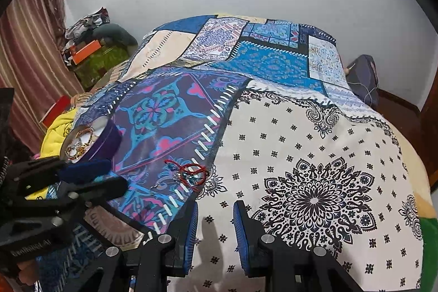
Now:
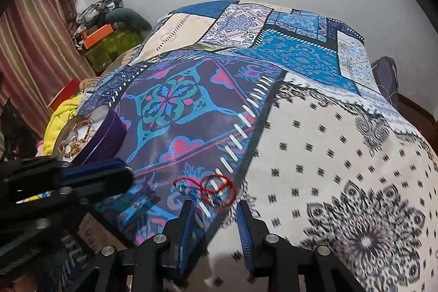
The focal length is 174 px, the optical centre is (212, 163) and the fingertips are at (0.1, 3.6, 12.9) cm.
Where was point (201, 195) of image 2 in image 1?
[181, 178]
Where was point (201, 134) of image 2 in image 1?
[180, 134]
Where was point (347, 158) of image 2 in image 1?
[297, 141]
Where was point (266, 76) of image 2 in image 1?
[232, 85]
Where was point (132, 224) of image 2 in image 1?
[129, 204]
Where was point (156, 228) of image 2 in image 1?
[148, 204]
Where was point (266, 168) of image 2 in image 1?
[230, 154]
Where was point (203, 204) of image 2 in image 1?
[183, 184]
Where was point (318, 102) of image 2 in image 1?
[271, 101]
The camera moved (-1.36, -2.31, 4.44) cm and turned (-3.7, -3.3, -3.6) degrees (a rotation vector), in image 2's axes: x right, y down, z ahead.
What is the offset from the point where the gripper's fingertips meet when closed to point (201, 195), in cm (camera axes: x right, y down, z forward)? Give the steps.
Same point in image 1: (181, 178)
Lens distortion: small
Without the rotation = (181, 178) rotated by (3.7, 3.3, 3.6) degrees = (191, 165)
Shift in y = 165 - 195 = -30 px
Pixels from centre = 165 - 163 = 2 px
Depth = (focal length * move down - pixels from centre * move ahead) / shift = (174 * (-2.31) - 2 * 4.44) / (-30) = (-401.94 - 8.88) / (-30) = -410.82 / (-30) = 13.7 cm
Right of the camera = (x - centre x) * depth / focal length = (201 - 212) * 13.7 / 174 = -0.9 cm
Down from the camera = (y - centre y) * depth / focal length = (195 - 163) * 13.7 / 174 = 2.5 cm
From the fingertips = (right, down, depth) - fingertips = (-0.9, 2.5, 13.7) - (0.1, 3.6, 12.9) = (-1.0, -1.1, 0.8) cm
If I closed now, would that point be between the fingertips? maybe
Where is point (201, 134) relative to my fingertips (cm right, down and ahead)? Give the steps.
Same point in image 1: (180, 134)
Lens distortion: too large to triangulate
Depth: about 14.9 cm
Right of the camera = (x - centre x) * depth / focal length = (201 - 212) * 14.9 / 174 = -0.9 cm
Down from the camera = (y - centre y) * depth / focal length = (134 - 163) * 14.9 / 174 = -2.5 cm
From the fingertips = (right, down, depth) - fingertips = (-0.9, -2.5, 14.9) - (0.1, 3.6, 12.9) = (-1.0, -6.1, 2.0) cm
If I closed now, would that point be between the fingertips? no
